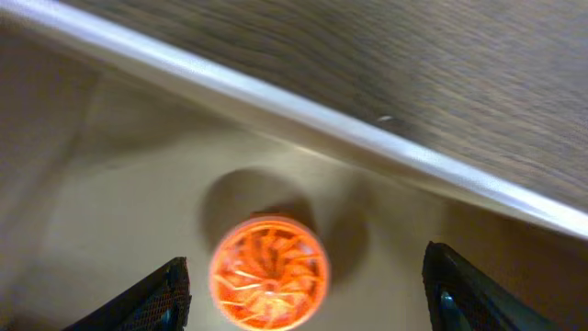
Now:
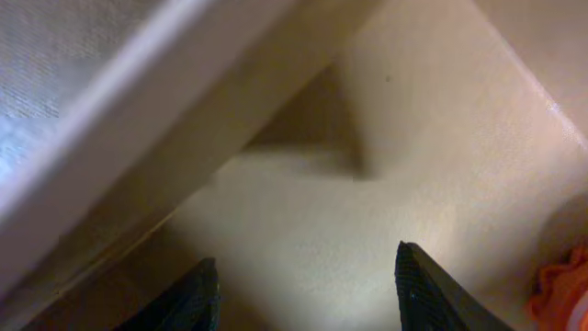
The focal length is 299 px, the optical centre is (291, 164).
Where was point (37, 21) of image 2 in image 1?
out of view
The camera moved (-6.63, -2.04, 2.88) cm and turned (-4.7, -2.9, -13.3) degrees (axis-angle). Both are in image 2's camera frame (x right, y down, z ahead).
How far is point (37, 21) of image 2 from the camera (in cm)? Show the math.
Same point in image 1: out of view, so can't triangulate
Depth ≈ 12.0 cm
